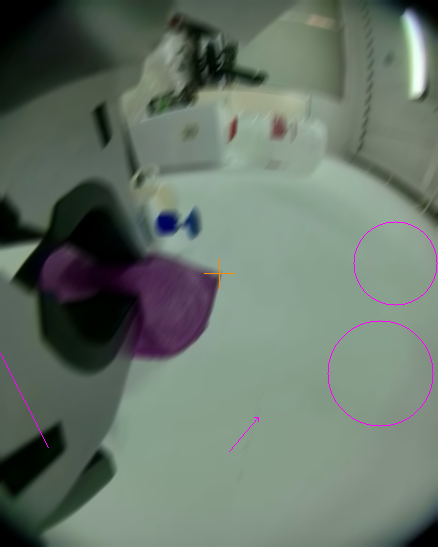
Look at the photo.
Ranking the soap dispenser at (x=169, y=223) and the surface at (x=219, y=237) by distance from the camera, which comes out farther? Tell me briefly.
The surface at (x=219, y=237), I'd say.
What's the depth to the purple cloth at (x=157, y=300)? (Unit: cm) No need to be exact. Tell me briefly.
I'd estimate 8 centimeters.
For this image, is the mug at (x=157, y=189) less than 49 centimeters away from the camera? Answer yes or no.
Yes
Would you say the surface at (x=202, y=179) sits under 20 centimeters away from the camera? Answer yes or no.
No
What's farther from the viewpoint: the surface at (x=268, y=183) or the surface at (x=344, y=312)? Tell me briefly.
My answer is the surface at (x=268, y=183).
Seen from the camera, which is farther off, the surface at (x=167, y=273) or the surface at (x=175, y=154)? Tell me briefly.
The more distant is the surface at (x=175, y=154).
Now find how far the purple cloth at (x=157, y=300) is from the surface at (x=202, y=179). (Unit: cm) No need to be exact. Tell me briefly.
Looks like 57 centimeters.
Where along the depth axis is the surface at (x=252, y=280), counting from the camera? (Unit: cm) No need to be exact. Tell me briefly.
Its depth is about 18 centimeters.
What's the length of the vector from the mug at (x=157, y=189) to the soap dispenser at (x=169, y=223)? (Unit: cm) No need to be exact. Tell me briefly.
8 centimeters or so.
